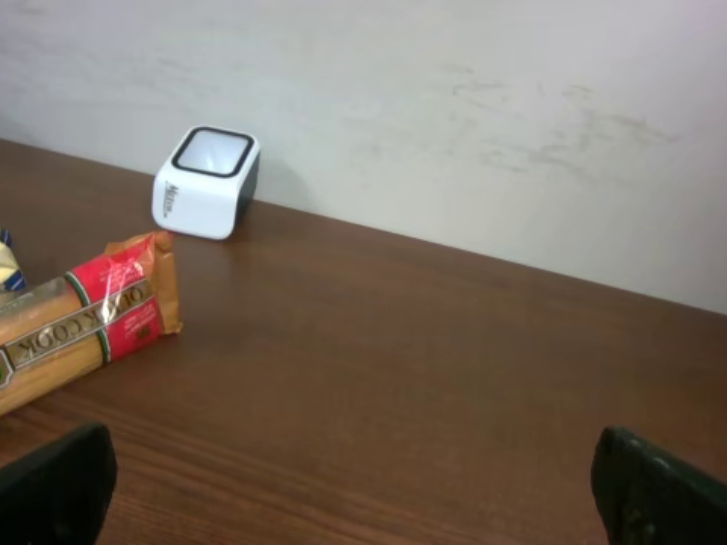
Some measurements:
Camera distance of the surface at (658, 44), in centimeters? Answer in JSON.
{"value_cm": 49.9}
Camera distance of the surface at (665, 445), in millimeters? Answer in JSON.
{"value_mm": 386}
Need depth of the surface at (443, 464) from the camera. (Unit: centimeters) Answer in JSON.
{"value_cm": 32.4}
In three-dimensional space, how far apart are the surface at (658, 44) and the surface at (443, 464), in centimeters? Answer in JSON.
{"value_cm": 46.8}
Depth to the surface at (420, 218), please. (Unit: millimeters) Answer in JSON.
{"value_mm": 629}
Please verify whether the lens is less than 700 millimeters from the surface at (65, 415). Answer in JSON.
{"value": true}
